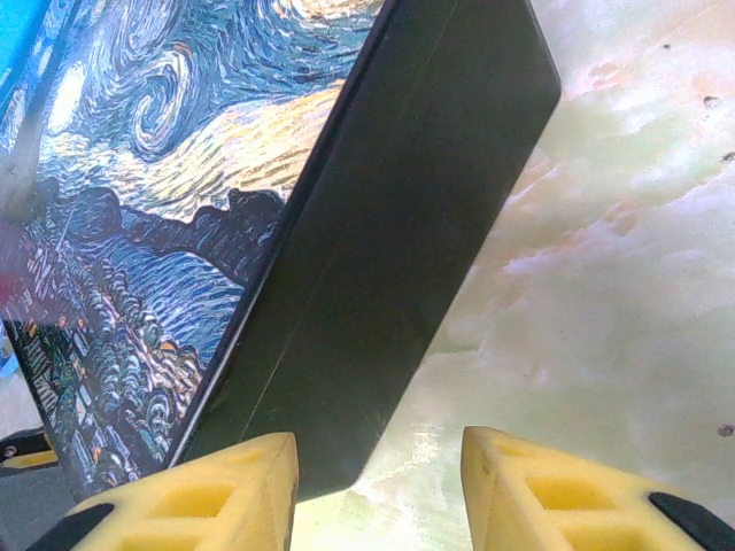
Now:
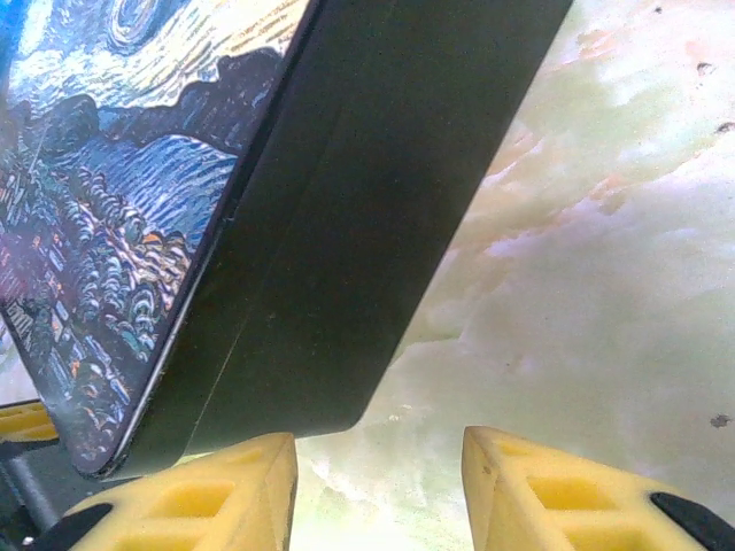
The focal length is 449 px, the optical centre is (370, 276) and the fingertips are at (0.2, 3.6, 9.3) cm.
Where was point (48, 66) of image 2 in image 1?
[76, 150]
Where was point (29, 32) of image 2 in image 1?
[58, 111]
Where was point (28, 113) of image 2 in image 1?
[56, 190]
